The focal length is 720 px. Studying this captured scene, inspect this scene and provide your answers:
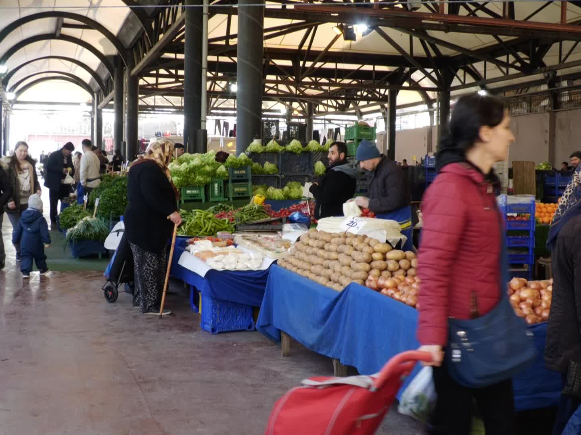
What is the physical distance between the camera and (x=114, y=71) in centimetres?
2584

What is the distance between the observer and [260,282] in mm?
5899

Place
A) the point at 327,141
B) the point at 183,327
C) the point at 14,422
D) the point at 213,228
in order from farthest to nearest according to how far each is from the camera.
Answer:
the point at 327,141
the point at 213,228
the point at 183,327
the point at 14,422

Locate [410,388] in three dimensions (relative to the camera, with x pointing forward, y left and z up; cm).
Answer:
(226, -38, -54)

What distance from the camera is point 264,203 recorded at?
8.91m

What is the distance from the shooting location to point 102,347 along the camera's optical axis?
542 cm

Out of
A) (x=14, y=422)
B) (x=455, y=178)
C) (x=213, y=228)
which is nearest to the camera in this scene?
(x=455, y=178)

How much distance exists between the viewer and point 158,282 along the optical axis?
6.69 m

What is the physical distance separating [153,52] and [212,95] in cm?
1034

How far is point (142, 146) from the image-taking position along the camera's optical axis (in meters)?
24.6

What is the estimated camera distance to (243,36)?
10472 millimetres

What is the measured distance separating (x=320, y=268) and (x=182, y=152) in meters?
7.77

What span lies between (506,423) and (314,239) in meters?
3.07

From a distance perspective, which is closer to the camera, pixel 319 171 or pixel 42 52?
pixel 319 171

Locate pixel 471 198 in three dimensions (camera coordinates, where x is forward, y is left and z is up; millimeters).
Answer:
(2195, -552, 57)

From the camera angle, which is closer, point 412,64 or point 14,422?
point 14,422

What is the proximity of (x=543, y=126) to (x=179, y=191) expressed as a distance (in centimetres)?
1587

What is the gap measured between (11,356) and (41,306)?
1.88 metres

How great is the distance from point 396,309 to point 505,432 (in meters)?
1.42

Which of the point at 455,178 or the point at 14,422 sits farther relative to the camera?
the point at 14,422

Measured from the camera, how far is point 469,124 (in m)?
2.22

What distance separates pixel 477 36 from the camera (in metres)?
19.6

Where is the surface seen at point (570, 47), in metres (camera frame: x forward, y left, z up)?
(18.91, -7.37, 4.49)
